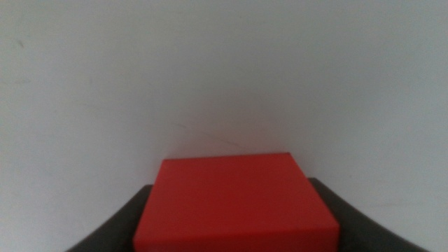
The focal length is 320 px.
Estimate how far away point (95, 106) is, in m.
0.115
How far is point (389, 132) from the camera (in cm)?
13.4
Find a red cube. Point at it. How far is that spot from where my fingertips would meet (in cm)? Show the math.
Where the fingertips would meet: at (234, 208), depth ≈ 11.9 cm
Red cube: at (239, 203), depth ≈ 9.6 cm
Ahead = object depth - fingertip depth = 9.6 - 11.9 = -2.3 cm
Right of the fingertips ≈ 0.1 cm
Down from the fingertips ≈ -0.8 cm
Straight-line distance = sqrt(ahead^2 + right^2 + down^2) = sqrt((-2.3)^2 + 0.1^2 + (-0.8)^2) = 2.4 cm
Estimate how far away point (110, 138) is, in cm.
11.9
